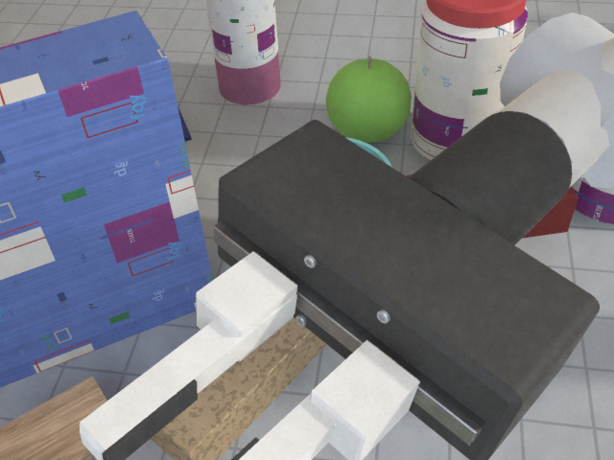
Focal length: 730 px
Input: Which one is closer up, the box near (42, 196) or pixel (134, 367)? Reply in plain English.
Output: Checking the box near (42, 196) against pixel (134, 367), the one with less depth is the box near (42, 196).
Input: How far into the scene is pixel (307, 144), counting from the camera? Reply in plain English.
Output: Pixel (307, 144) has a depth from the camera of 11.8 in.
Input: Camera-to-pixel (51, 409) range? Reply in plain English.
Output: In camera coordinates, pixel (51, 409) has a depth of 16.7 in.
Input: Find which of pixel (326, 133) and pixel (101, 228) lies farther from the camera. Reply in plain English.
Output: Measured from the camera, the farther of pixel (326, 133) and pixel (101, 228) is pixel (101, 228).
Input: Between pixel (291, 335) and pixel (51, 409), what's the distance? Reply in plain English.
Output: From pixel (291, 335) to pixel (51, 409) it is 5.9 in.
